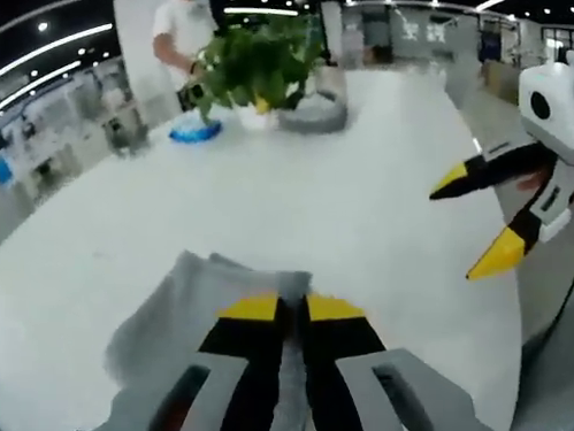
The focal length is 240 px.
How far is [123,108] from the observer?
2147mm

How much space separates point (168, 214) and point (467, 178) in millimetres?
445

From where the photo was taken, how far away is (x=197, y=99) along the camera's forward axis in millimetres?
537

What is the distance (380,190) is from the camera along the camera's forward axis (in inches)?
14.51

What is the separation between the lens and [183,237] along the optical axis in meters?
0.35

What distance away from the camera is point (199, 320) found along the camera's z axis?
0.22 metres

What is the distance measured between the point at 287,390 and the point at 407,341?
11.6 centimetres

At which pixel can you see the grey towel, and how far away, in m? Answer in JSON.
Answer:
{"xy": [186, 302], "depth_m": 0.237}

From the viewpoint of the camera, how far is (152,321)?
218 millimetres

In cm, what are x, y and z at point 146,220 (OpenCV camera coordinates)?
(-25.6, 1.4, 39.6)

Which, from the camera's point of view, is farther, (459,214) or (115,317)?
(459,214)

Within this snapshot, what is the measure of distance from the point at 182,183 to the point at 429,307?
19.15 inches

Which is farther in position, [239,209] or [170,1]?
[170,1]

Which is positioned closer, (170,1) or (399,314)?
(399,314)

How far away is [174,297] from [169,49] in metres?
1.42

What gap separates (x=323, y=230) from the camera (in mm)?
322

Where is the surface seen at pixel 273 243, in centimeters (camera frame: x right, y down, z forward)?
(-1.8, 3.6, 31.8)

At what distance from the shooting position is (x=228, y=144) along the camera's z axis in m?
0.62
